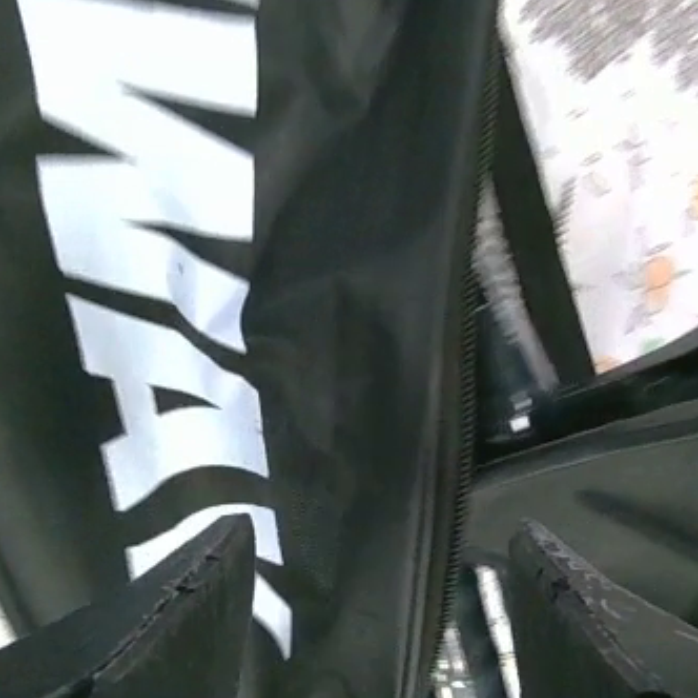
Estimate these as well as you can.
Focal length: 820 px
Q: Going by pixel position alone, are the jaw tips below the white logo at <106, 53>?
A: Yes.
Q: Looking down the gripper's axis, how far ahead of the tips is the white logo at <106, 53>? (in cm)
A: 12.2 cm ahead.
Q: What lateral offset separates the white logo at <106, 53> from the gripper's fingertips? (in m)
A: That's 0.069 m to the left.
